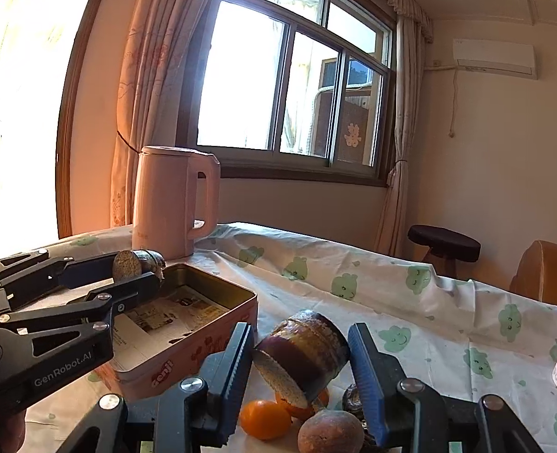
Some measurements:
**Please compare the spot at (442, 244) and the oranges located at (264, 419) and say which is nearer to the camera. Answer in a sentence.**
It looks like the oranges located at (264, 419) is nearer.

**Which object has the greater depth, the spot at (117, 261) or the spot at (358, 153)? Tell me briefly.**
The spot at (358, 153), by depth.

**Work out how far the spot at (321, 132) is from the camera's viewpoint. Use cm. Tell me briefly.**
191.7 centimetres.

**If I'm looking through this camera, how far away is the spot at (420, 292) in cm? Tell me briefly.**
Roughly 39.9 centimetres.

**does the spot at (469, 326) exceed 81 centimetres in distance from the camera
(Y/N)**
N

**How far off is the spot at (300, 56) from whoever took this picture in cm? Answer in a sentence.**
Its depth is about 161.7 centimetres.

